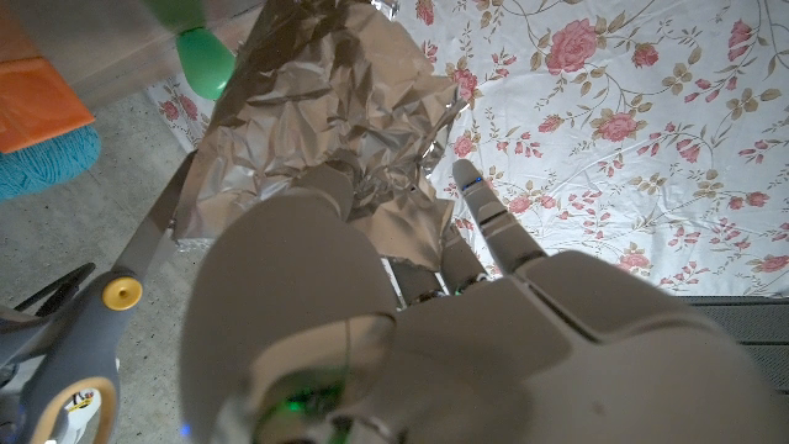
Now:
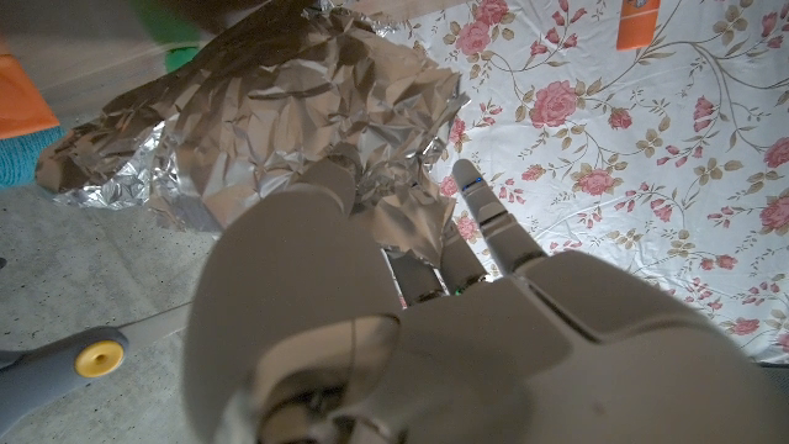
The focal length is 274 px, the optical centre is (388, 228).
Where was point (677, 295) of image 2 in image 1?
[702, 237]
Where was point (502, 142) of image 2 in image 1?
[517, 94]
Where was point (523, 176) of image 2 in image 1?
[539, 129]
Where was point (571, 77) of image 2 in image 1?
[591, 14]
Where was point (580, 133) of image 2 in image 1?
[600, 76]
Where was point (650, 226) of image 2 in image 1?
[675, 168]
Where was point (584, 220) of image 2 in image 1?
[605, 168]
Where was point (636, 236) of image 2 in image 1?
[660, 180]
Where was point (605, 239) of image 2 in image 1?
[627, 187]
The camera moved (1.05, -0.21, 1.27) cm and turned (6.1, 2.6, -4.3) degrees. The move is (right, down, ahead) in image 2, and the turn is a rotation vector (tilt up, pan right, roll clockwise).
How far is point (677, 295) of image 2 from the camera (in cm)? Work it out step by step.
Same point in image 1: (702, 237)
Lens distortion: small
With the camera's turn undone = (702, 237) rotated by (-6.1, -2.6, 4.3) degrees = (676, 288)
Shift in y = 288 − 295 = -7 px, too small to triangulate
Depth by eye ≈ 66.4 cm
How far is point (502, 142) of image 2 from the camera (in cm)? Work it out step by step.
Same point in image 1: (517, 94)
Lens distortion: small, but non-square pixels can throw off triangulation
Depth by eye ≈ 60.6 cm
